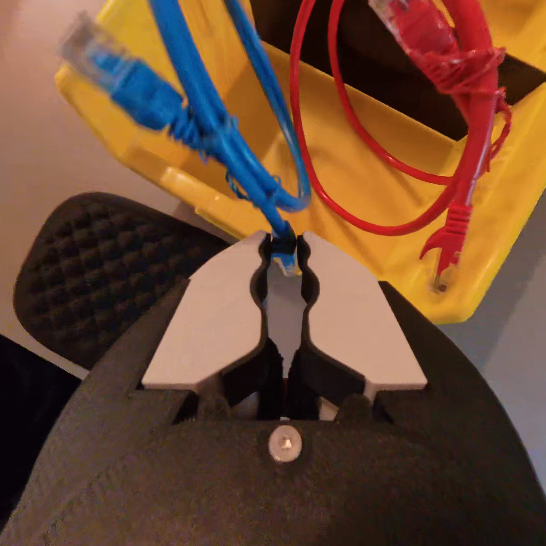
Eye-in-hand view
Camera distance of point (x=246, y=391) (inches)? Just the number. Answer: 3.0
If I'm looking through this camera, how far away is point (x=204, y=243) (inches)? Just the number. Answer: 8.2
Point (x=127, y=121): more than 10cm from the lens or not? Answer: Yes
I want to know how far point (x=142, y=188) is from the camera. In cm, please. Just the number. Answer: 23.3
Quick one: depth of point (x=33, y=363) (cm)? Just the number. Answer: 27.4
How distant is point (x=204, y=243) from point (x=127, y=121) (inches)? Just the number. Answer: 3.5
